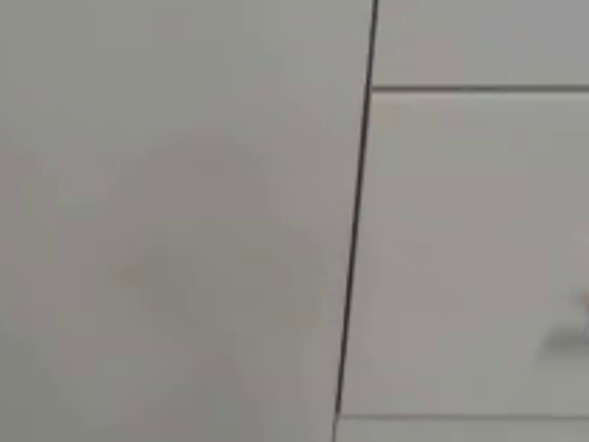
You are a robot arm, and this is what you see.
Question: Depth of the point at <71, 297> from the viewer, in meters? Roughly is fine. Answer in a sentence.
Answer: The distance between the lens and the point at <71, 297> is 0.48 m.

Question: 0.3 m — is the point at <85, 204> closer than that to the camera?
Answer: nope

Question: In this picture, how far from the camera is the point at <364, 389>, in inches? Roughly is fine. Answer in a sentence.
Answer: The point at <364, 389> is at a depth of 21 in.

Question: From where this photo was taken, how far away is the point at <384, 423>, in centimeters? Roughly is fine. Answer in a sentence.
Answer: In this image, the depth of the point at <384, 423> is roughly 54 cm.

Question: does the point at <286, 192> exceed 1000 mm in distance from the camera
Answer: nope

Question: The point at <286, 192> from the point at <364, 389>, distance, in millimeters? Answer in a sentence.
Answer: The real-world distance between the point at <286, 192> and the point at <364, 389> is approximately 137 mm.

